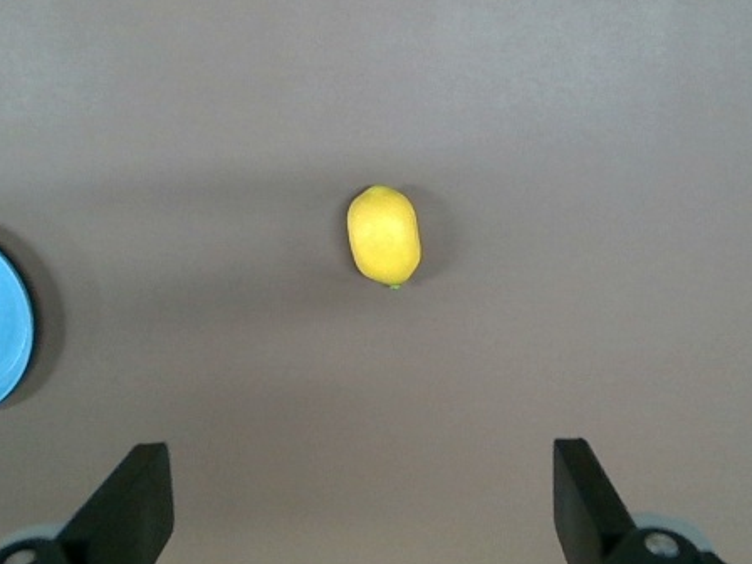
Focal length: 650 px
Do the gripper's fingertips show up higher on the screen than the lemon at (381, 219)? no
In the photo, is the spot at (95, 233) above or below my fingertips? above
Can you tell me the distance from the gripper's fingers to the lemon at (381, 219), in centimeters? 36.4
